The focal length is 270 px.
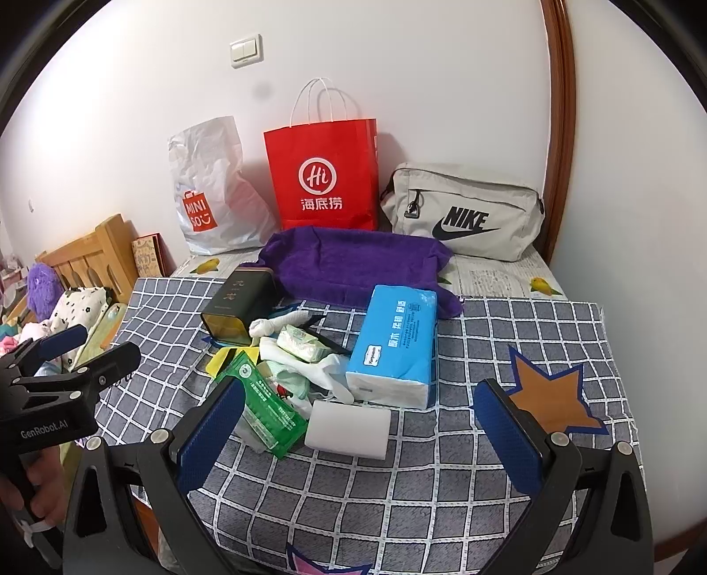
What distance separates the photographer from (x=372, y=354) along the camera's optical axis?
0.941 ft

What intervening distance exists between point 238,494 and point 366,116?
2.435ft

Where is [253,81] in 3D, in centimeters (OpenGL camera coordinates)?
(-27.2, 56.3, -48.9)

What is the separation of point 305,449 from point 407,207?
486 mm

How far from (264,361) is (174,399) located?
0.149m

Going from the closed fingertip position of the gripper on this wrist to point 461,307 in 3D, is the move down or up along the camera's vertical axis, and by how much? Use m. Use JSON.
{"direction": "up", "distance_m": 0.027}

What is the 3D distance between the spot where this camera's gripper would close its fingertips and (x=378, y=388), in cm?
16.2

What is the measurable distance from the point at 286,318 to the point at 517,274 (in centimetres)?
45.3

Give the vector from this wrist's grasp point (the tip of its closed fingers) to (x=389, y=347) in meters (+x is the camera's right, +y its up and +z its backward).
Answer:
(0.032, -0.014, -0.162)

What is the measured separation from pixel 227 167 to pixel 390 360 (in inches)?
19.83

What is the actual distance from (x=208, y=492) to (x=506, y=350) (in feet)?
1.377

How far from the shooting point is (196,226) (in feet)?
1.789

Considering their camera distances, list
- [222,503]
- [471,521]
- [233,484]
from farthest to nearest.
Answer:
[233,484], [222,503], [471,521]

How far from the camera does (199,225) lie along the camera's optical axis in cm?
54.1

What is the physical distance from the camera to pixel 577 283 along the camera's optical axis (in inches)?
21.07

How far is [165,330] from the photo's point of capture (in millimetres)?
410

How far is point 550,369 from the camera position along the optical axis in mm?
306

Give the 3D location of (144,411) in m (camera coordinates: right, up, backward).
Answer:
(-0.312, -0.161, -0.279)

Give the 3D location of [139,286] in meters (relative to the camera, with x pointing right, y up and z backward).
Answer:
(-0.532, 0.034, -0.499)

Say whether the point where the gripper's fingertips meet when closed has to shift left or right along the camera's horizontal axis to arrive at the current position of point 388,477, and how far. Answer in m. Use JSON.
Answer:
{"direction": "right", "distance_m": 0.027}

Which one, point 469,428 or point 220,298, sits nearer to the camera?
point 469,428

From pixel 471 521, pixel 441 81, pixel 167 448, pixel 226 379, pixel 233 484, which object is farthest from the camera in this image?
pixel 441 81

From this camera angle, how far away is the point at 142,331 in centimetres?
40.4

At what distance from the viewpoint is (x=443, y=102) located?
1.653 feet

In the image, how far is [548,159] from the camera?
53.2 centimetres

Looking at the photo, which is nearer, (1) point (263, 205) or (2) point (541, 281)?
(2) point (541, 281)

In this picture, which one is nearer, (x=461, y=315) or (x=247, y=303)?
(x=247, y=303)
